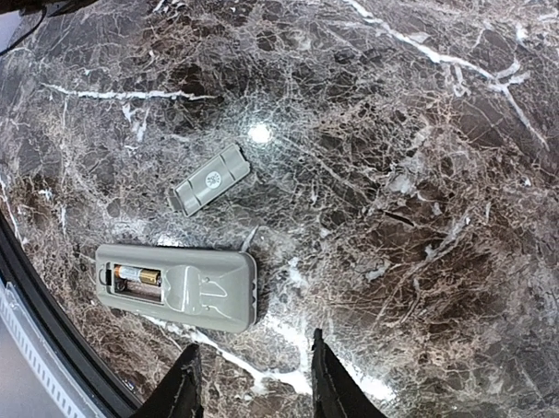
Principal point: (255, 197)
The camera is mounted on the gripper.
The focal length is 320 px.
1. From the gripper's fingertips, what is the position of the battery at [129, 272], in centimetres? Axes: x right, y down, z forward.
[-8.7, 0.0, 10.8]
